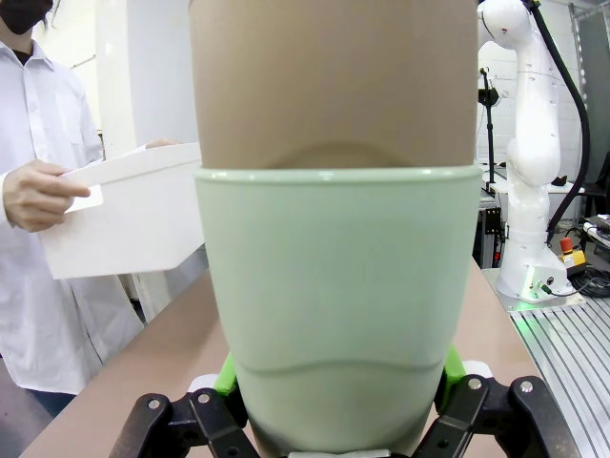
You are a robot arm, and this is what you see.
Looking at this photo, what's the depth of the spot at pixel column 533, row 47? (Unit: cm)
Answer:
54.4 centimeters.
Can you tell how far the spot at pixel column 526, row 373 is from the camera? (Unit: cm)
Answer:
34.4 centimeters.
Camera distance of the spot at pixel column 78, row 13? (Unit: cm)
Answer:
211.4 centimeters.
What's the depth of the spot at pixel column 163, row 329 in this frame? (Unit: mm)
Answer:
534 millimeters.
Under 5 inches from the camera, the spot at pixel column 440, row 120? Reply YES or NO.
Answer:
YES.
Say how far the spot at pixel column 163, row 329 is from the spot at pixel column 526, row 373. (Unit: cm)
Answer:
54.6 centimeters.
